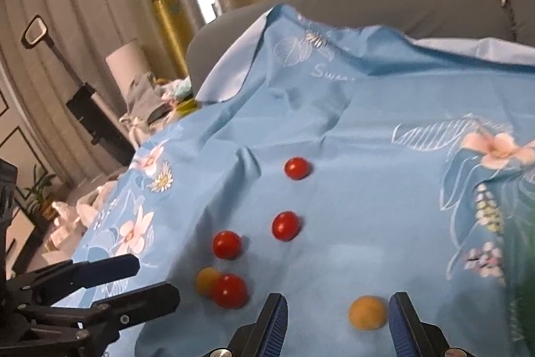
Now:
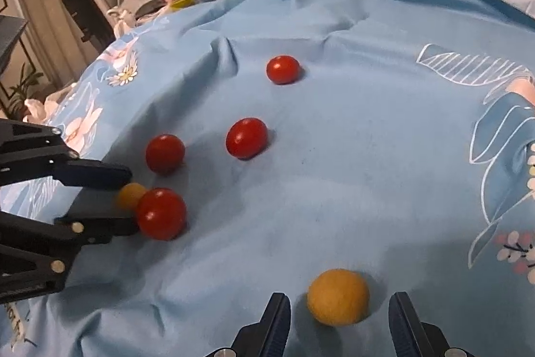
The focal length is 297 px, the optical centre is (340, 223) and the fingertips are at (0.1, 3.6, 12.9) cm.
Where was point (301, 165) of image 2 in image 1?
[327, 237]
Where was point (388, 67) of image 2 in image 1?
[373, 151]
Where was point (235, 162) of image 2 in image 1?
[281, 244]
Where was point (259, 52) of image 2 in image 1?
[274, 156]
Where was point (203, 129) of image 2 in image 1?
[250, 223]
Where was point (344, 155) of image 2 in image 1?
[354, 225]
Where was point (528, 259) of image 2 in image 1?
[479, 263]
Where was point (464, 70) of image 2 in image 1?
[427, 138]
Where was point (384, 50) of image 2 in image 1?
[366, 139]
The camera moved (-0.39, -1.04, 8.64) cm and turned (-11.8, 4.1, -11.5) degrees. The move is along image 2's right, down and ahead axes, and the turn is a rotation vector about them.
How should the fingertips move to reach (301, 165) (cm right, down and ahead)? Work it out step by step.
Same point in image 1: (327, 237)
Lens distortion: small
With the camera's turn undone = (327, 237) rotated by (11.8, -4.1, 11.5) degrees = (309, 171)
Disparity in x = 309 − 301 = 8 px, too small to triangulate
Estimated depth ≈ 18.3 cm
Right of the camera ≈ -2.5 cm
Down from the camera ≈ -3.7 cm
From the fingertips = (right, down, depth) − fingertips = (-2.5, -3.7, 18.3) − (0.1, 3.6, 12.9) = (-2.6, -7.3, 5.4) cm
Between the fingers? no
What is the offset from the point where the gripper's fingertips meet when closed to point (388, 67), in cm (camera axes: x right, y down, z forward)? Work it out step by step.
Same point in image 1: (373, 151)
Lens distortion: too large to triangulate
Estimated depth ≈ 22.0 cm
Right of the camera ≈ 4.0 cm
Down from the camera ≈ -13.0 cm
From the fingertips = (right, down, depth) − fingertips = (4.0, -13.0, 22.0) − (0.1, 3.6, 12.9) = (3.9, -16.6, 9.1) cm
Between the fingers? no
